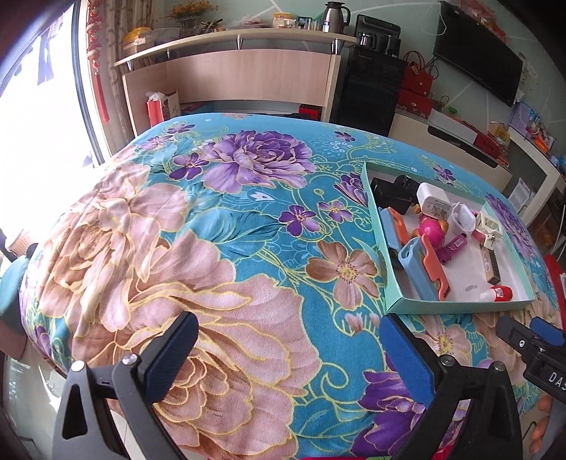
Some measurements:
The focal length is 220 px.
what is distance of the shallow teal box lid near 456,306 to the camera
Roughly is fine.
17 cm
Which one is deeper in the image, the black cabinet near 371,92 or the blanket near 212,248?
the black cabinet
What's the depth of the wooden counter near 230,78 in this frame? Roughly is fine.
113 cm
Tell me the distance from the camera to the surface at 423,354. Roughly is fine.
7 cm
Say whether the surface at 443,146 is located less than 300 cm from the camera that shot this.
yes
